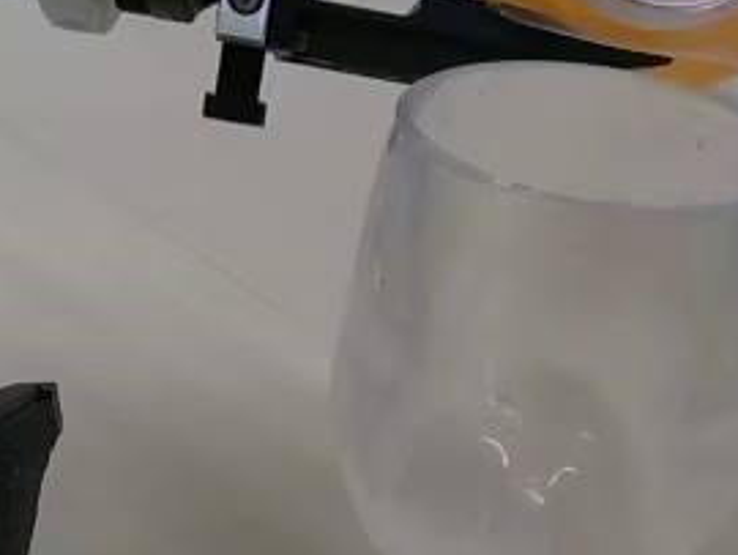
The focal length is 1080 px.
In camera coordinates, the surface at (252, 72) has a depth of 0.202 m.
In camera coordinates, the surface at (181, 389) has a depth of 0.384 m.
In camera coordinates, the surface at (148, 340) has a depth of 0.409 m.
In camera coordinates, the surface at (165, 250) has a depth of 0.467 m.
In camera coordinates, the surface at (184, 236) has a depth of 0.478 m.
In camera coordinates, the surface at (321, 15) has a depth of 0.191 m.
The camera sees the surface at (127, 222) at a depth of 0.482 m.
The vector from the surface at (127, 222) to the surface at (184, 236) has a length of 0.028 m.
